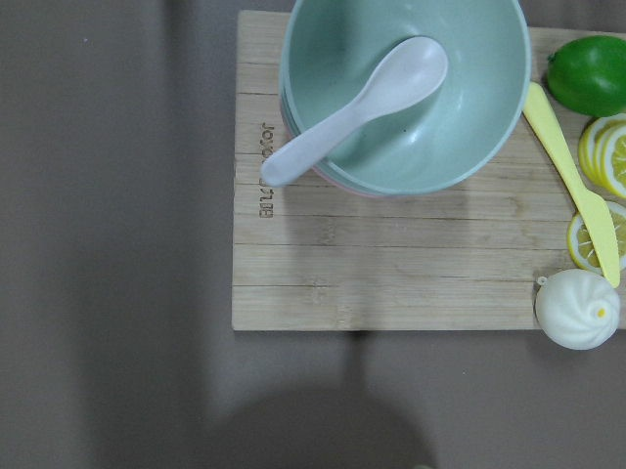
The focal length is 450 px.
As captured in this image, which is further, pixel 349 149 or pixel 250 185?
pixel 250 185

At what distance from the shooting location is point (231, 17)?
1.133 feet

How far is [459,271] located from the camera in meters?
0.346

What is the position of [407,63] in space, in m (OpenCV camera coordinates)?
(0.057, -0.104, 0.275)

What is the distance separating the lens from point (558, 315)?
324 millimetres

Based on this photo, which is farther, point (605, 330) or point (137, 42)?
point (137, 42)

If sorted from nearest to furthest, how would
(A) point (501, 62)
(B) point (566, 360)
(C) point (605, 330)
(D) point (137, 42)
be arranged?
(A) point (501, 62) → (C) point (605, 330) → (D) point (137, 42) → (B) point (566, 360)

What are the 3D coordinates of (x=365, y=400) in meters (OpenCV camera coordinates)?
(0.039, 0.129, 0.349)

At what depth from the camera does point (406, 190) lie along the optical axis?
0.247 meters

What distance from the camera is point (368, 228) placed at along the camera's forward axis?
340 mm

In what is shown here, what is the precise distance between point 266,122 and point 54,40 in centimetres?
16.9

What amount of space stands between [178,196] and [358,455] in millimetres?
241

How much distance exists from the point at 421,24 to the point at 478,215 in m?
0.147

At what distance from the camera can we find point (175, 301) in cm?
33.9

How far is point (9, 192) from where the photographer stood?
33.0 centimetres

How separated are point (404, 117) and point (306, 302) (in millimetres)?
148

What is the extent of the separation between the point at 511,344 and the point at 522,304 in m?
0.035

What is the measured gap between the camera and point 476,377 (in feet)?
1.170

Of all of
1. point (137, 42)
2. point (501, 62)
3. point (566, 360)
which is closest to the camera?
point (501, 62)

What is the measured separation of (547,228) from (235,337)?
25.5cm

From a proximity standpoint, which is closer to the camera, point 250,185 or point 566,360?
point 250,185

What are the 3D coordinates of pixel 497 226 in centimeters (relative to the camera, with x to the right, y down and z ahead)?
(14.1, -0.5, 34.8)

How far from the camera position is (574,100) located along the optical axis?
333 millimetres
